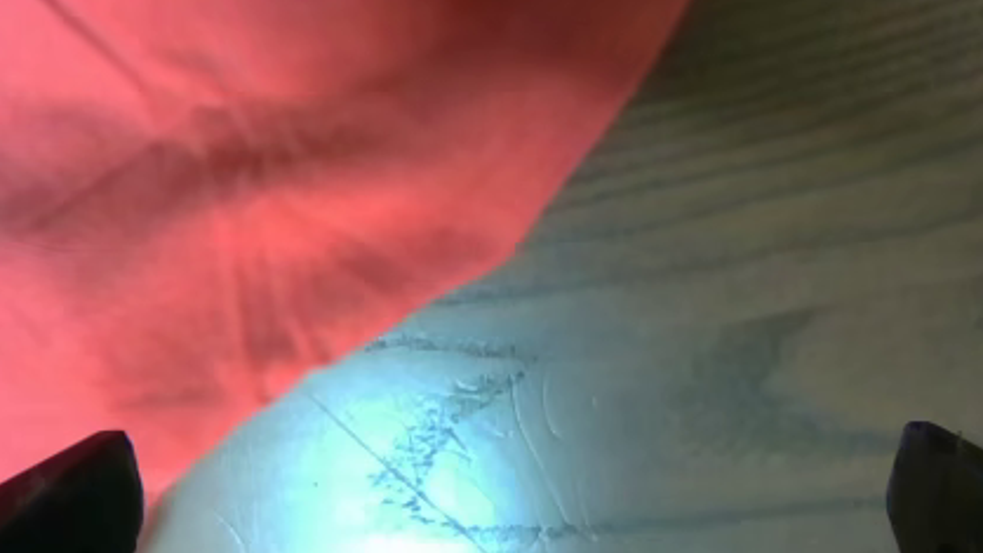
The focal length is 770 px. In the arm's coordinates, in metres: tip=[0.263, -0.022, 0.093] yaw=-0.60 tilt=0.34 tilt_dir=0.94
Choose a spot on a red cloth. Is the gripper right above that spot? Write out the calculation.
Red cloth: at (215, 41)
Spot straight below the gripper: (504, 309)
Gap right in the picture ≈ -0.073 m
Gap up in the picture ≈ 0.068 m
Picture right, in the arm's axes = (cos(yaw), sin(yaw)) = (cos(-0.60), sin(-0.60)) = (0.825, -0.565)
Picture up, in the arm's axes = (-sin(yaw), cos(yaw)) = (0.565, 0.825)
Move = gap right * picture right + gap up * picture up = -0.073 * (0.825, -0.565) + 0.068 * (0.565, 0.825) = (-0.022, 0.097) m
Goal = tip + move = (0.263, -0.022) + (-0.022, 0.097) = (0.241, 0.075) m
Length of the move = sqrt((-0.022)^2 + 0.097^2) = 0.099 m
Lined up (within 0.02 m)? 0.099 >= 0.02, so no
